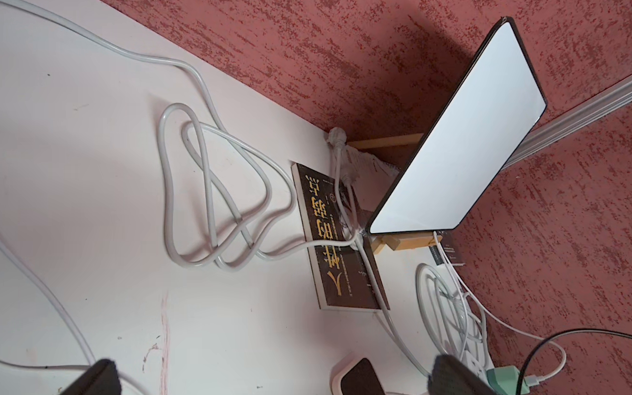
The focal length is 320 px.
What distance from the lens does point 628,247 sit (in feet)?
2.259

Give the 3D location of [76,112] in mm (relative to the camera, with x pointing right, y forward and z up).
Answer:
(-231, 282, 77)

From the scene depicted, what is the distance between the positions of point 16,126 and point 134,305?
0.171 metres

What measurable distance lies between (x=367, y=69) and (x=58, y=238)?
0.490m

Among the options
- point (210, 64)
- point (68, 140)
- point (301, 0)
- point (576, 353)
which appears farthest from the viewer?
point (576, 353)

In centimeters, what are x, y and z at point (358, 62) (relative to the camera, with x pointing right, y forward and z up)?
(6.7, 53.8, 20.8)

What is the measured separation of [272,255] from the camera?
0.392 metres

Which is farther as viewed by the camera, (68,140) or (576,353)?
(576,353)

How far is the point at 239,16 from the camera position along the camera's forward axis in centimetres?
42.8

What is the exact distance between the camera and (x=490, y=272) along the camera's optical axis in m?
0.831

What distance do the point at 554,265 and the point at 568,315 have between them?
9.2cm

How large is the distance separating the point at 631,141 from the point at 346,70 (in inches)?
23.54

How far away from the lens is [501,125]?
22.63 inches

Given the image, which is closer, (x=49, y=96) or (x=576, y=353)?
(x=49, y=96)

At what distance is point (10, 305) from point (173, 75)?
1.007 feet

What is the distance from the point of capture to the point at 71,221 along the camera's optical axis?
0.239 m

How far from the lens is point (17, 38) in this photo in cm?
26.9

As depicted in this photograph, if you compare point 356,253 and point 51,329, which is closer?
point 51,329

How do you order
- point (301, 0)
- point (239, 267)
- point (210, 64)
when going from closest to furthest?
point (239, 267)
point (301, 0)
point (210, 64)

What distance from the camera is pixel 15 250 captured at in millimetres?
204

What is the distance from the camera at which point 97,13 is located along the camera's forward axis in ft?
1.162

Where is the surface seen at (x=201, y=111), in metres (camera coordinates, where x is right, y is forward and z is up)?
(-0.154, 0.413, 0.108)

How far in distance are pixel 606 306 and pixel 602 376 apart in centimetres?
11.8
